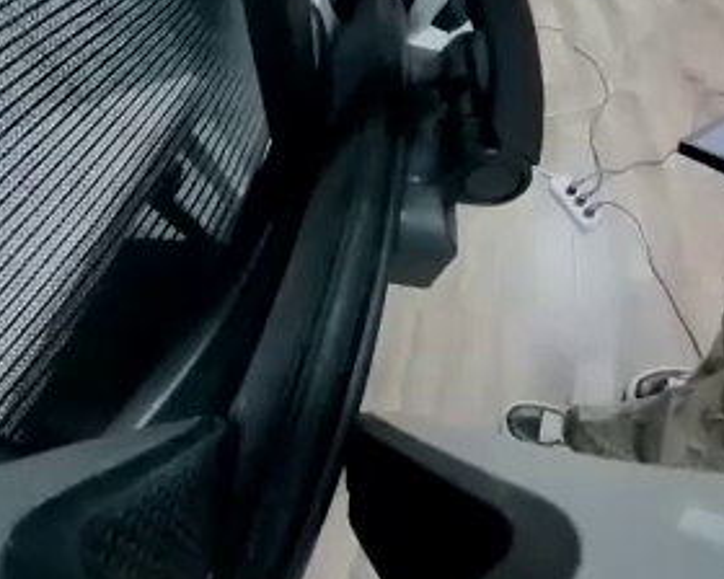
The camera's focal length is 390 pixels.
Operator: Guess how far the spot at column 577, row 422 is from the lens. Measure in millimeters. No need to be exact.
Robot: That's 815mm.
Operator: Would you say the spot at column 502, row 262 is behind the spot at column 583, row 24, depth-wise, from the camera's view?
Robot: no
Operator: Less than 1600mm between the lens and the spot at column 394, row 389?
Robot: yes
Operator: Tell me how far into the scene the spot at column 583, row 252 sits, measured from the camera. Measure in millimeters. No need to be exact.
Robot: Depth: 989mm.
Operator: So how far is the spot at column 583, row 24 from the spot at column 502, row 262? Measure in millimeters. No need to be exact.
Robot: Just about 1213mm.
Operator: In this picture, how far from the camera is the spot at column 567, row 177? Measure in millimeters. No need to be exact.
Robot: 1086mm, roughly.
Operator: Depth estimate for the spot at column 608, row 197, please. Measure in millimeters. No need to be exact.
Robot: Roughly 1027mm.
